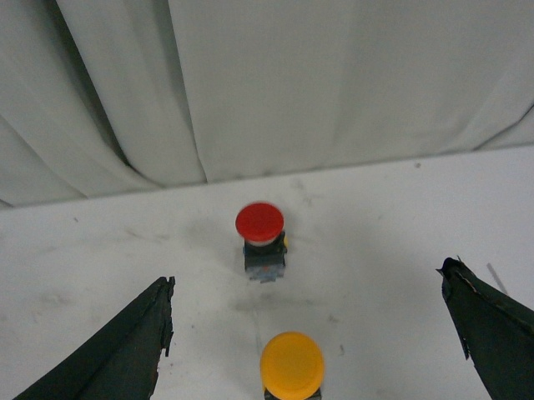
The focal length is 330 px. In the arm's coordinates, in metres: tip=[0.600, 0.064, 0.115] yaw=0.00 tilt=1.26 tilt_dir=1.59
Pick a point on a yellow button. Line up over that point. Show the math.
Yellow button: at (292, 362)
Going straight down, the gripper lands at: (293, 382)
Offset right in the picture: about 0.000 m
Offset up in the picture: about 0.010 m
Picture right, in the arm's axes = (cos(yaw), sin(yaw)) = (cos(0.00), sin(0.00)) = (1.000, 0.000)
Picture up, in the arm's axes = (-sin(yaw), cos(yaw)) = (0.000, 1.000)
Move = offset right * picture right + offset up * picture up = 0.000 * (1.000, 0.000) + 0.010 * (0.000, 1.000) = (0.000, 0.010) m
Target = tip + move = (0.600, 0.064) + (0.000, 0.010) = (0.600, 0.074) m
Distance to move = sqrt(0.000^2 + 0.010^2) = 0.010 m
Already lined up (within 0.02 m)? 0.010 < 0.02, so yes
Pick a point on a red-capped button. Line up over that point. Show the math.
Red-capped button: at (260, 221)
Going straight down, the gripper lands at: (293, 382)
Offset right in the picture: about -0.020 m
Offset up in the picture: about 0.115 m
Picture right, in the arm's axes = (cos(yaw), sin(yaw)) = (cos(0.00), sin(0.00)) = (1.000, 0.000)
Picture up, in the arm's axes = (-sin(yaw), cos(yaw)) = (0.000, 1.000)
Move = offset right * picture right + offset up * picture up = -0.020 * (1.000, 0.000) + 0.115 * (0.000, 1.000) = (-0.020, 0.115) m
Target = tip + move = (0.600, 0.064) + (-0.020, 0.115) = (0.580, 0.179) m
Distance to move = sqrt((-0.020)^2 + 0.115^2) = 0.117 m
Already lined up (within 0.02 m)? 0.117 >= 0.02, so no
